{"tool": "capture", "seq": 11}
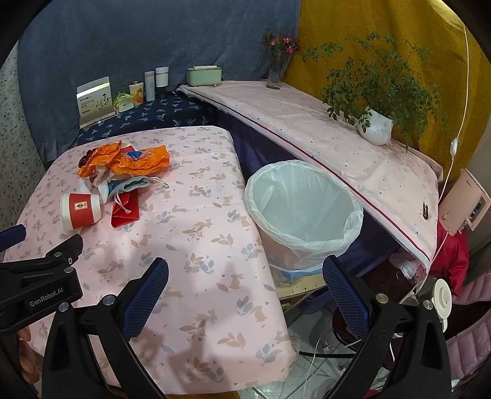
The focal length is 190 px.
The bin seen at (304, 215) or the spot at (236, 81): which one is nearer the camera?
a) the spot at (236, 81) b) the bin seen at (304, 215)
b)
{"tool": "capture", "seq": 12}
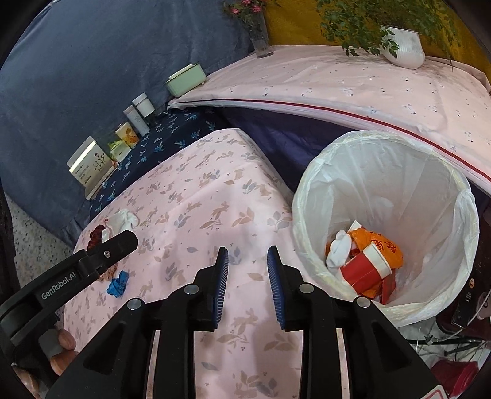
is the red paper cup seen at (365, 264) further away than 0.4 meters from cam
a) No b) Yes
a)
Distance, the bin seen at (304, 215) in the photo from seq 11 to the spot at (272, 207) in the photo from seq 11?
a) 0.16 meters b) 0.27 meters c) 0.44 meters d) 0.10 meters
d)
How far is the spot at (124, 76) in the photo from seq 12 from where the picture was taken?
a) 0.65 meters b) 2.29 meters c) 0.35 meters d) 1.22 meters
a)
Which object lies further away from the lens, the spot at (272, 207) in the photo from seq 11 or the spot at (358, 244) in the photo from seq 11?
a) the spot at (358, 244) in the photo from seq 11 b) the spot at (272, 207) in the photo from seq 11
a)
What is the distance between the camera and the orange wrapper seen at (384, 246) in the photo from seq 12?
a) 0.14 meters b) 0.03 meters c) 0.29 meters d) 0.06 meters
c)
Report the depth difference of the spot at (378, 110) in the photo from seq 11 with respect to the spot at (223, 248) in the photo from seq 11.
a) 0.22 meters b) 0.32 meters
b)
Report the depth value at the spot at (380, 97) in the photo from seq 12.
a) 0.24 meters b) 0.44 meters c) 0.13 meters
a)
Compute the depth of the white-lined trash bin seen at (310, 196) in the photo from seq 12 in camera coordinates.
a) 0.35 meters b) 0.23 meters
b)
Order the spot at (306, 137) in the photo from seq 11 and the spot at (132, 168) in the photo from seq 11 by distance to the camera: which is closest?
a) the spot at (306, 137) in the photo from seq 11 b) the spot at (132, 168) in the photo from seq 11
b)
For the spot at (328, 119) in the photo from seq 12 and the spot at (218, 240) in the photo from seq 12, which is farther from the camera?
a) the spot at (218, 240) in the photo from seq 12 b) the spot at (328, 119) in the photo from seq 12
b)
